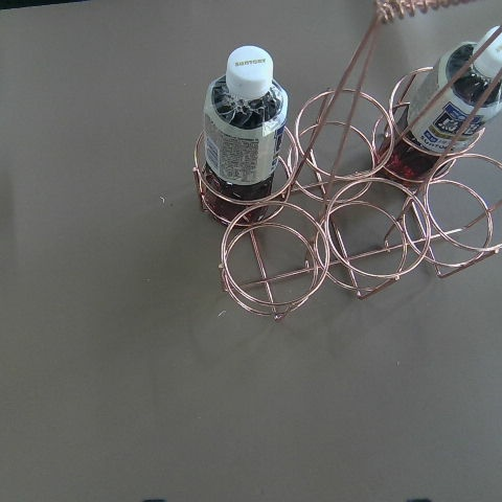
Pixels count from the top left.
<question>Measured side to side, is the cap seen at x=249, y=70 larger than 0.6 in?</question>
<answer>yes</answer>
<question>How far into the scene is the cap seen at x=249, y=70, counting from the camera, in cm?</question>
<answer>The depth is 31.0 cm.</answer>
